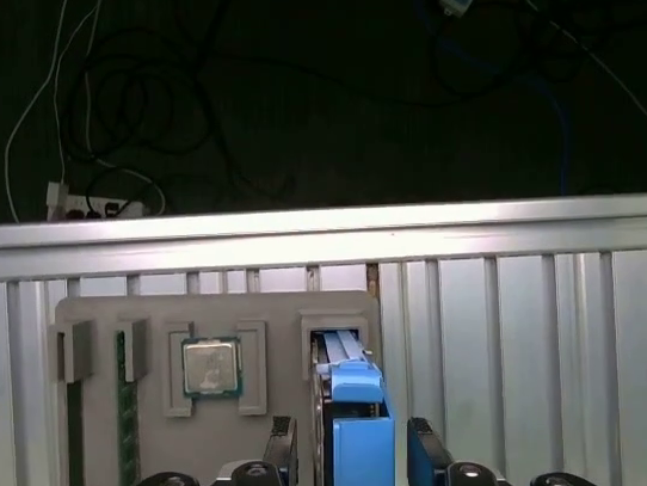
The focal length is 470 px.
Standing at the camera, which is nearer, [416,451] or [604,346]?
[416,451]

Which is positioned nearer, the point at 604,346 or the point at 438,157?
the point at 604,346

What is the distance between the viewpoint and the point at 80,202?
1146mm

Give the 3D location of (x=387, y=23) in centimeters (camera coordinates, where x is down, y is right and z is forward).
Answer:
(-53.9, 15.7, 116.4)

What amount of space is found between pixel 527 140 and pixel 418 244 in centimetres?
99.3

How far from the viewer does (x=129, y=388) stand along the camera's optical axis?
292mm

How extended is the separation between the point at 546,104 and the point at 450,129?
24.9 cm

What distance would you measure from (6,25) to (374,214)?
4.237 feet

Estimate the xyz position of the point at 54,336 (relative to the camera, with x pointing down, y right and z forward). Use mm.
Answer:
(56, -161, 281)

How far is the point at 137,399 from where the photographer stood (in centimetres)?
30.2

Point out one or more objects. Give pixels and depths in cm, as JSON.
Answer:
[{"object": "grey holder tray", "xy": [273, 321], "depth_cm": 30.5}, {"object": "disk", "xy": [351, 420], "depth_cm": 15.6}, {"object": "processor chip", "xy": [210, 367], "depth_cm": 29.2}]

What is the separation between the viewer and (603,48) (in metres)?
1.173

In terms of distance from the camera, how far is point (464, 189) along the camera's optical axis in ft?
3.821

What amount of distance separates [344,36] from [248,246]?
3.255ft

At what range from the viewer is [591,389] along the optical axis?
315 mm

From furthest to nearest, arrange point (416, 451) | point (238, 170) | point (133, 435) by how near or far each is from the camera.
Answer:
point (238, 170), point (133, 435), point (416, 451)

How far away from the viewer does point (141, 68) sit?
1.164 meters

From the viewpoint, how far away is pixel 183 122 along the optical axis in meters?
1.160
